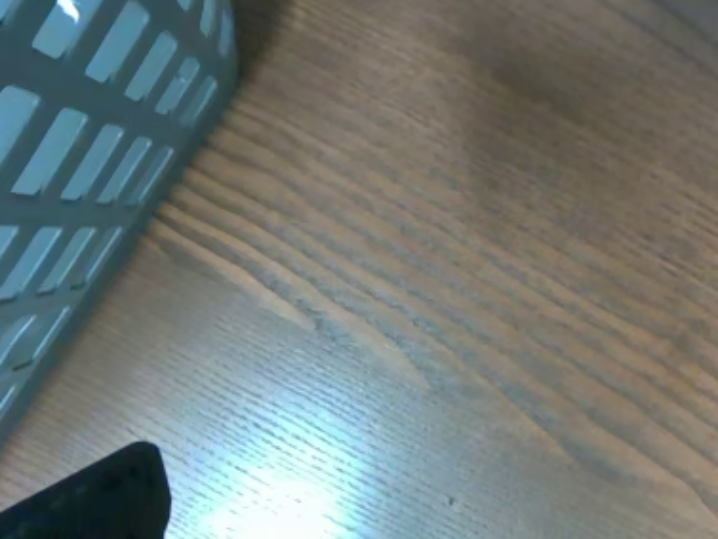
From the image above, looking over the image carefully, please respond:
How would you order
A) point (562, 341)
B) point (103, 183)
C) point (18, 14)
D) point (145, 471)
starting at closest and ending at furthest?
1. point (145, 471)
2. point (18, 14)
3. point (103, 183)
4. point (562, 341)

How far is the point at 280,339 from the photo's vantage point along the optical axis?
299 millimetres

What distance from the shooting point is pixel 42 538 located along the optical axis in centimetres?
7.9

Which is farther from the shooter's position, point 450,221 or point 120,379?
point 120,379

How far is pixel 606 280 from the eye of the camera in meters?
0.275

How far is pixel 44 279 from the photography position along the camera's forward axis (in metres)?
0.226

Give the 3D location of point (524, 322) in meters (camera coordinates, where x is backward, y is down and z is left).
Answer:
(-0.281, 0.025, -0.078)

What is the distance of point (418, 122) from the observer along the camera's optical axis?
29.0 centimetres

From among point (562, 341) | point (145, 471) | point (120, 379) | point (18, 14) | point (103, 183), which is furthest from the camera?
point (120, 379)

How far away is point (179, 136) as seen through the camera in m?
0.259

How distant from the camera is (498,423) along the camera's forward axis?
28.3 cm

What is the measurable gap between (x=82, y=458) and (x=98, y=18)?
8.67 inches

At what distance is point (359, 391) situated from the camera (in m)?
0.293

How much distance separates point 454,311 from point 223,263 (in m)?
0.110

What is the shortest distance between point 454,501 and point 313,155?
17.5cm

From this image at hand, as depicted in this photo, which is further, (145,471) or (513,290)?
(513,290)

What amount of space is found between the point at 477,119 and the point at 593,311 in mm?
106

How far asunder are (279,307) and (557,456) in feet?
0.483

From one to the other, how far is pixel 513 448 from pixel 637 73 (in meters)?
0.187

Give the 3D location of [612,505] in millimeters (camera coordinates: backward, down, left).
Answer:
(-274, 111, -118)

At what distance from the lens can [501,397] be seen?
11.12 inches

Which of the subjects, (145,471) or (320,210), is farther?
(320,210)

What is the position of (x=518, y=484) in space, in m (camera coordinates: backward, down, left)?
(-0.281, 0.100, -0.075)
